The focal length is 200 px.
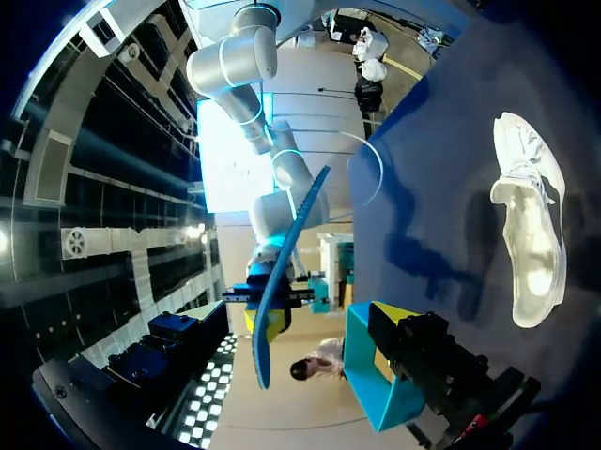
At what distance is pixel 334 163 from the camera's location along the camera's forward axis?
2.14 meters

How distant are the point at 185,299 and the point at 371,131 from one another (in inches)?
242.38

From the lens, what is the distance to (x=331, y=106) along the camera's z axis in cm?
205.5

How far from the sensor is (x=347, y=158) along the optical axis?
2134 mm

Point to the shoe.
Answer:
[531, 230]

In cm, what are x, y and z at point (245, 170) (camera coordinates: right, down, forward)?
(-45.6, -51.6, 161.6)

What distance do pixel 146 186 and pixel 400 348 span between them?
5165 millimetres

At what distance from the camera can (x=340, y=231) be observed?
2.29 meters

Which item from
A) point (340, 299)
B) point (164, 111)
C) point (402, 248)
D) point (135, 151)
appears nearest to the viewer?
point (402, 248)

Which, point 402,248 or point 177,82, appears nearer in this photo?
point 402,248

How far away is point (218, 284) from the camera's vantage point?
259.55 inches

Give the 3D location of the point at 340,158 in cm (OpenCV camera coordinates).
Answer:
(47.7, -81.3, 213.5)

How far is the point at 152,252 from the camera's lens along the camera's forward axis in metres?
3.90

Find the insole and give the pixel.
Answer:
(282, 272)

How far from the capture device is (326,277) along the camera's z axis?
184.4cm

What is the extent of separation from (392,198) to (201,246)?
21.787ft

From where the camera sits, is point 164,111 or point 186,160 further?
point 186,160

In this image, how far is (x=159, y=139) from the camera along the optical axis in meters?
3.76

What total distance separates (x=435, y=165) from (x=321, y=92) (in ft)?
7.39
